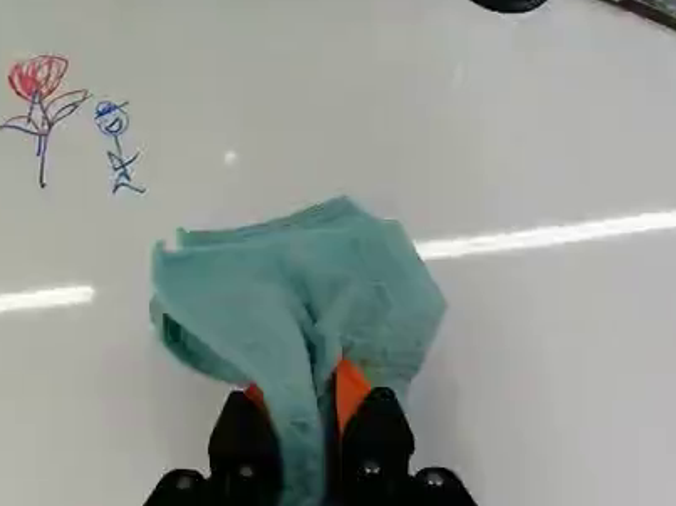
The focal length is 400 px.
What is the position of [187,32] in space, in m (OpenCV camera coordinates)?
(-0.139, -0.199, 0.384)

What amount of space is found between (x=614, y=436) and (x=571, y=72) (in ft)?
0.993

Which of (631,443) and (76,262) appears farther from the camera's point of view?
(76,262)

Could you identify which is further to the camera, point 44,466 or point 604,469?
point 604,469

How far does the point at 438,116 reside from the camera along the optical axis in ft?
1.175

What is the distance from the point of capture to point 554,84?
14.97 inches

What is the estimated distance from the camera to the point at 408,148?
1.122ft

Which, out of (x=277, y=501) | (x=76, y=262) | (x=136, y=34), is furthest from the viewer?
(x=136, y=34)

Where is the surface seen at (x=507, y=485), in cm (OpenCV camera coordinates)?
(10.3, 14.1, 23.5)

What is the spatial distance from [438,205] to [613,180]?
0.461ft

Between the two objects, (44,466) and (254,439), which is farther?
(44,466)

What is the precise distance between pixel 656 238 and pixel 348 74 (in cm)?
27.5

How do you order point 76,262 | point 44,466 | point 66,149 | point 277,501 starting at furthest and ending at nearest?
point 66,149 → point 76,262 → point 44,466 → point 277,501

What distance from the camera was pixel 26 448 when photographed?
0.221 meters

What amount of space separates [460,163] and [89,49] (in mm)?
341

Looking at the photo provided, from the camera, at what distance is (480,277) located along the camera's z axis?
0.970ft

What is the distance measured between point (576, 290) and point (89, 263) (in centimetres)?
35.0

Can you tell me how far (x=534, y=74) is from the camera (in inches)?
15.13

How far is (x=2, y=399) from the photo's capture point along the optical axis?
9.18 inches

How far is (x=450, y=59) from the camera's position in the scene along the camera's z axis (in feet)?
1.269

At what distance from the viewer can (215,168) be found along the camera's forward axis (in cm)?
32.3

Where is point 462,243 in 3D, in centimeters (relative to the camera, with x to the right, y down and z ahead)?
(9.0, -0.5, 30.6)

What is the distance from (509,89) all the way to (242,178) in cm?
24.0
